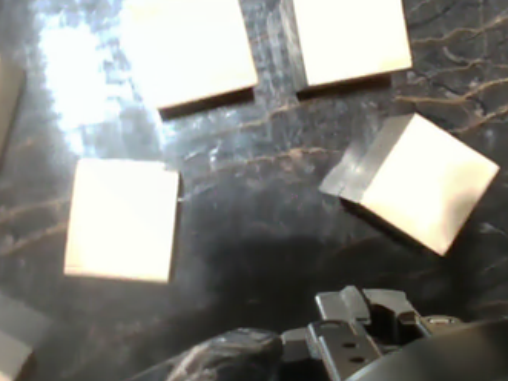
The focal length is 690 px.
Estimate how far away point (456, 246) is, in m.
0.379
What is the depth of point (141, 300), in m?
0.365
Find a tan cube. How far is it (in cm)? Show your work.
Location: (126, 189)
Endpoints: (116, 277), (127, 160)
Span in pixels = √((127 − 116)² + (277 − 160)²) = 118 px
True span ≈ 5.3 cm
Distance from the camera = focal length × true span ÷ span in pixels = 690 × 5.3 ÷ 118 = 31.0 cm
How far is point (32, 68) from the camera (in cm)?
36.0
